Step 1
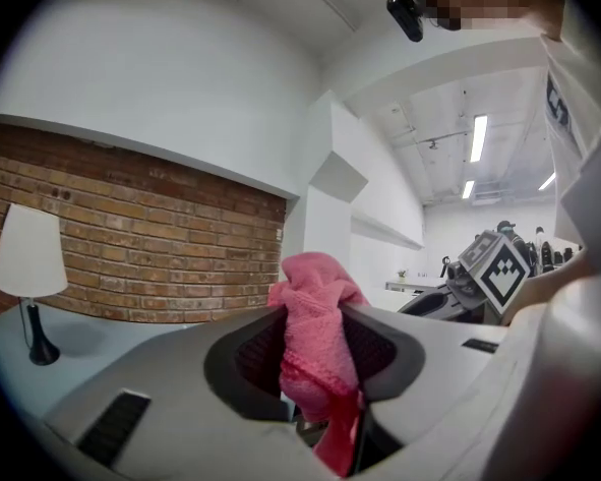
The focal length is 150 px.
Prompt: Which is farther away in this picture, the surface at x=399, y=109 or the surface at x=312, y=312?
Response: the surface at x=399, y=109

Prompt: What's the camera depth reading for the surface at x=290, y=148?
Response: around 73.4 cm

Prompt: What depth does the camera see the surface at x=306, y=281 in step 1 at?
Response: around 9.7 cm

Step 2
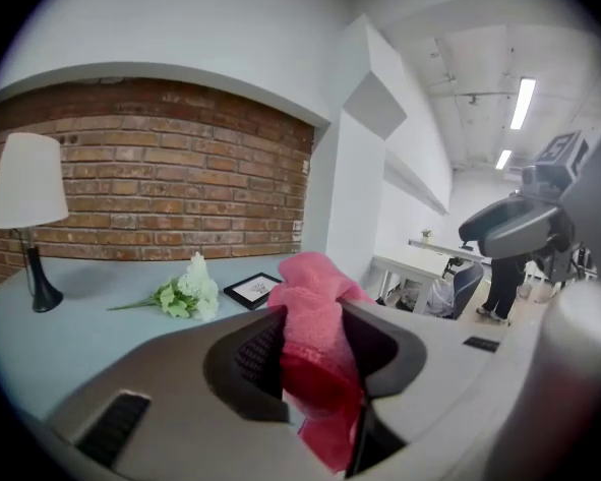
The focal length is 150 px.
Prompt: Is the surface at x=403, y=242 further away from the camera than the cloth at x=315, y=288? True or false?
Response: true

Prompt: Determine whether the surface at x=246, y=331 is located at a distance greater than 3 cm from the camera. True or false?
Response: true

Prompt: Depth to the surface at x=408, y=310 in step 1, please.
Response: around 20.2 cm

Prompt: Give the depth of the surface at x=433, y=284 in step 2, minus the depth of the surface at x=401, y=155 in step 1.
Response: -168.2 cm

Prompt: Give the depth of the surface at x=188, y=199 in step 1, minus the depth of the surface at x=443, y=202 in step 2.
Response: -193.5 cm

